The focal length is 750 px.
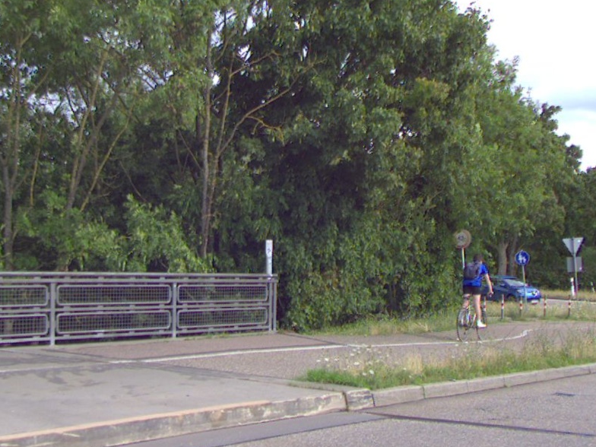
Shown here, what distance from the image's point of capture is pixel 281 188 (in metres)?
14.7

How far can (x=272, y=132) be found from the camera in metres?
13.7

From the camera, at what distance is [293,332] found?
13079mm

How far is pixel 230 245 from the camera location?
14.9m

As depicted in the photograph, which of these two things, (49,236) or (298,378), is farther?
(49,236)

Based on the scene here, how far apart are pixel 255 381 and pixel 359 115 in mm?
6143

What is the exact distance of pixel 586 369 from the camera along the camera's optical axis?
12732 mm

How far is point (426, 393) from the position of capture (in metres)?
9.21

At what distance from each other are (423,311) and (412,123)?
7.15 m

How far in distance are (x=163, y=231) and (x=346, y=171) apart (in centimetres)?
443

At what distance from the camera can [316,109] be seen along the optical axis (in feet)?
45.2

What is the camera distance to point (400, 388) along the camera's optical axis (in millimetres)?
8950

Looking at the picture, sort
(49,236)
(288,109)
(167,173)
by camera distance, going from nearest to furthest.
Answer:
(49,236), (288,109), (167,173)

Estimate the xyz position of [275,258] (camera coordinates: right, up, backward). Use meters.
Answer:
(-0.47, -0.66, -14.88)

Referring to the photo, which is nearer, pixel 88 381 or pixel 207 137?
pixel 88 381

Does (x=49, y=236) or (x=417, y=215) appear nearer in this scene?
(x=49, y=236)

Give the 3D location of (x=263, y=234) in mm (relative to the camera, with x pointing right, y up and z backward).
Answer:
(-679, -204, -14543)

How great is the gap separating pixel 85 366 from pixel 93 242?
354 cm

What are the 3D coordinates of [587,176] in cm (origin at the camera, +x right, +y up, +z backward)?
(1949, 301, -5508)

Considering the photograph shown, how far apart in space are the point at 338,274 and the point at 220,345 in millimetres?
5664

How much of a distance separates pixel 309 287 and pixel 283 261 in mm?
868

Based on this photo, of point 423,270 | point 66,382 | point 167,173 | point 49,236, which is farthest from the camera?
point 423,270

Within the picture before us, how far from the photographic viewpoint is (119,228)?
14768 mm
